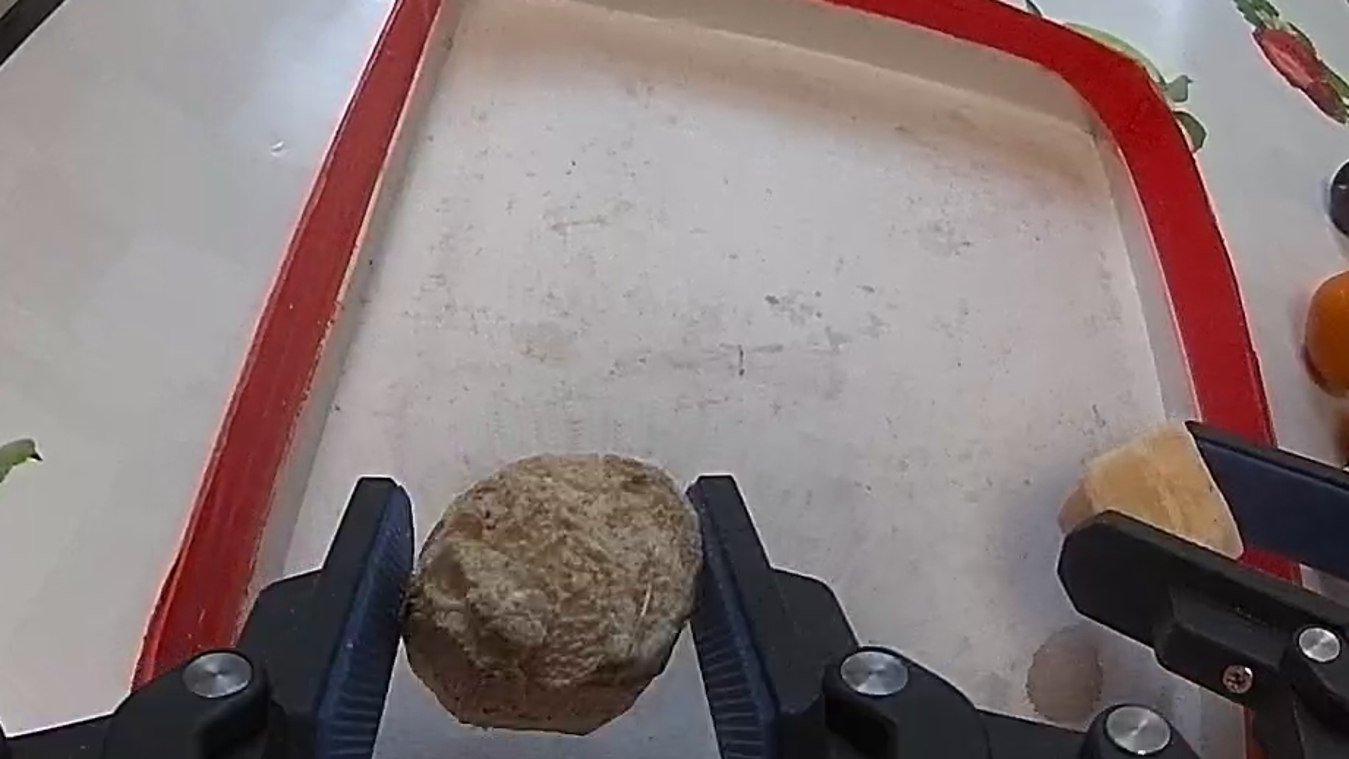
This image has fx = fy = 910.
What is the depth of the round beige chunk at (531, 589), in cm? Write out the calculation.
True span ≈ 3.2 cm
Endpoints: (412, 580), (691, 602)
Apparent span = √((691 - 412)² + (602 - 580)²) = 280 px
Depth = focal length × true span / apparent span = 910 × 3.2 / 280 = 10.4 cm
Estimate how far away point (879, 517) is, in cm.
16.1
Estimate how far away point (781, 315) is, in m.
0.185
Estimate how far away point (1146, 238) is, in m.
0.206
